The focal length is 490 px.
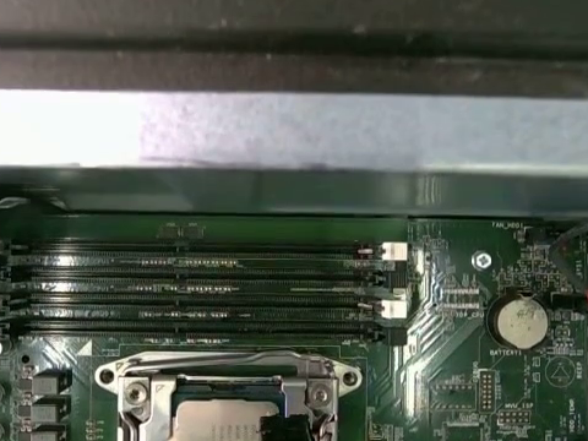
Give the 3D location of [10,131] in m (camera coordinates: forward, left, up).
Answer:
(0.039, 0.024, 0.007)

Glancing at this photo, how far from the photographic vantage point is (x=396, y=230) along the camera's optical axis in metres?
0.19

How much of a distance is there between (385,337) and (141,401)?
0.09 m

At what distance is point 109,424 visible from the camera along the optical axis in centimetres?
17.7

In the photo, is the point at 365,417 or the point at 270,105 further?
the point at 365,417

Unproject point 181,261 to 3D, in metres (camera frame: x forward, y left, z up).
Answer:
(0.184, 0.043, -0.016)

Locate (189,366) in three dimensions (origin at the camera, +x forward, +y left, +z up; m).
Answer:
(0.180, 0.040, -0.056)

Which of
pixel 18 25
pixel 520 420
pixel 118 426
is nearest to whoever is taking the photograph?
pixel 18 25

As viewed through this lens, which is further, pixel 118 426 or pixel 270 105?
pixel 118 426

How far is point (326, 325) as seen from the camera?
0.616 feet

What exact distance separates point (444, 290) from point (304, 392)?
68 millimetres

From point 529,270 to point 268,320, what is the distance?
0.11 meters

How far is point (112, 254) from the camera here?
0.18 meters

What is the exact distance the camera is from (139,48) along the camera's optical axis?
0.132 ft

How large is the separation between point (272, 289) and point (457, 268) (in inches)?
2.91

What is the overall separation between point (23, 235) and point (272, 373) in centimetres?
10.9

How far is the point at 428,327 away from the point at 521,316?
0.115 feet

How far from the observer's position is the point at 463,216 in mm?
198

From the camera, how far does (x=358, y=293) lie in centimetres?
18.8

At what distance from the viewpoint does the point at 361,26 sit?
0.135 feet

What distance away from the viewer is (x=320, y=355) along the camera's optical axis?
18.5cm

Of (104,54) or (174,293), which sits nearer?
(104,54)

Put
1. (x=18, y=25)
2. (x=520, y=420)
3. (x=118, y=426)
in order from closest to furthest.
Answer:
(x=18, y=25) < (x=118, y=426) < (x=520, y=420)
